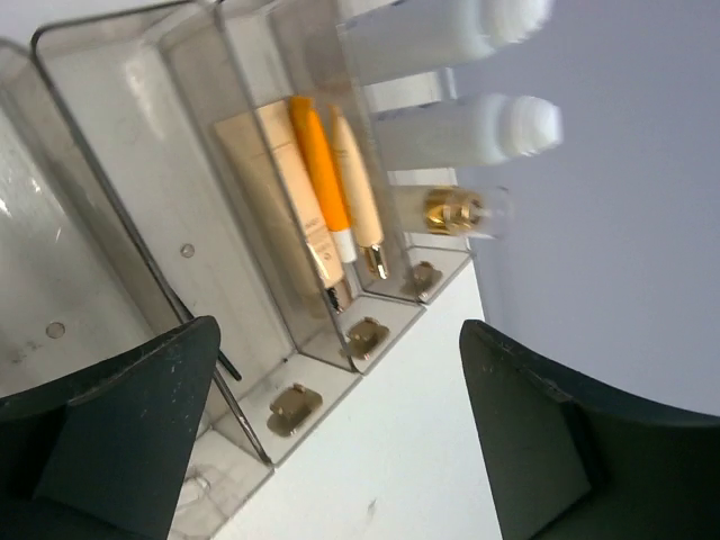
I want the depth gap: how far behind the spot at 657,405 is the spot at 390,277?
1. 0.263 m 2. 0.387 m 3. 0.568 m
1. 0.263 m

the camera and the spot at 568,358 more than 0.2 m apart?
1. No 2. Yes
2. Yes

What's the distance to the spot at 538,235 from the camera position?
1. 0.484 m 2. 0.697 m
1. 0.484 m

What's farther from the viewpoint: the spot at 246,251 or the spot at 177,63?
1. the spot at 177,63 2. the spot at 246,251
2. the spot at 246,251

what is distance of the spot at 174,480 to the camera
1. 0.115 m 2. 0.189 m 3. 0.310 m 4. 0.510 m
1. 0.115 m

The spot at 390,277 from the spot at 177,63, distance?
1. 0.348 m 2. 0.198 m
2. 0.198 m

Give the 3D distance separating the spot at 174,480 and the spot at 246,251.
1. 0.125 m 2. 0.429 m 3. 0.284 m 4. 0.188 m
4. 0.188 m

